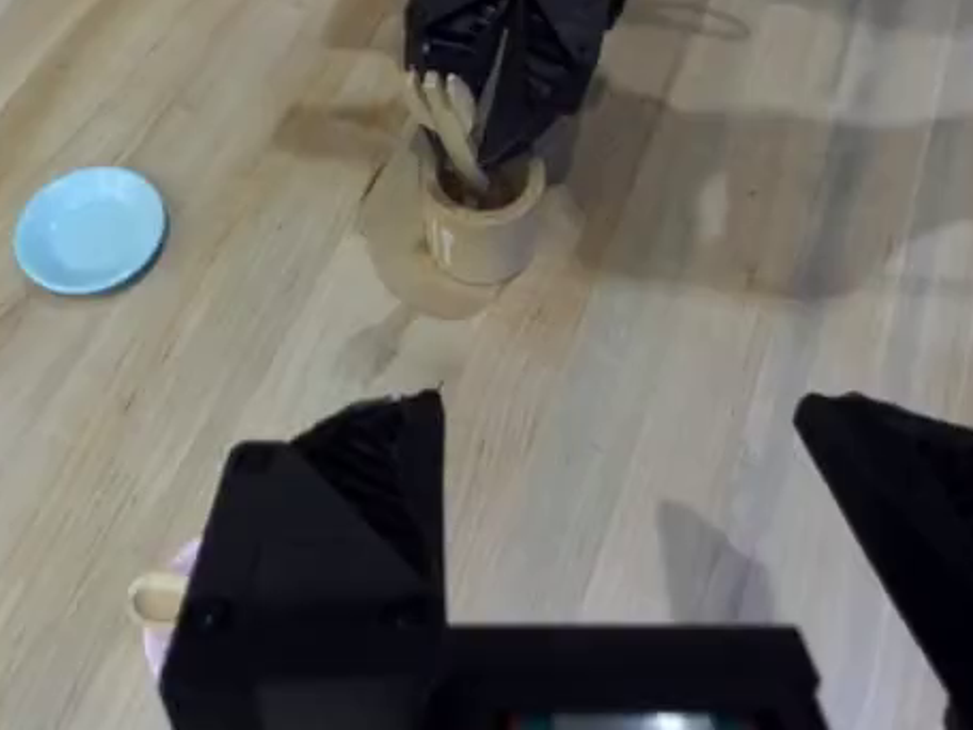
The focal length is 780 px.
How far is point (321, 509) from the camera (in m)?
0.127
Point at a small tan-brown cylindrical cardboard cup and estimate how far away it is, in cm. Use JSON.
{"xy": [483, 237], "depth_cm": 36.6}
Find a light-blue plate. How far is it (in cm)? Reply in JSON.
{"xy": [94, 220], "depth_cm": 42.4}
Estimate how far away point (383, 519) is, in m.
0.127
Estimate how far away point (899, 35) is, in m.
0.475
